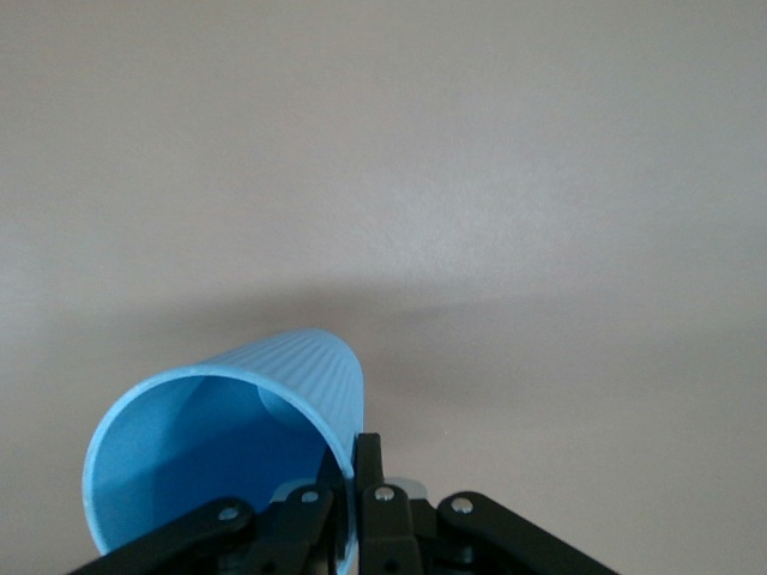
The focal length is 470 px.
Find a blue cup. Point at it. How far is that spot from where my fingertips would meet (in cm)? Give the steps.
Where the fingertips would meet: at (355, 458), depth: about 16.4 cm
Blue cup: at (241, 424), depth: about 22.0 cm
Forward = object depth - fingertip depth = 22.0 - 16.4 = 5.6 cm
Right of the fingertips: about -5.8 cm
Down from the fingertips: about 0.5 cm
Straight-line distance = sqrt(forward^2 + right^2 + down^2) = sqrt(5.6^2 + (-5.8)^2 + 0.5^2) = 8.1 cm
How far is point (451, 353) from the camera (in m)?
0.304
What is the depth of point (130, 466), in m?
0.149
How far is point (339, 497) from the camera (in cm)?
12.6
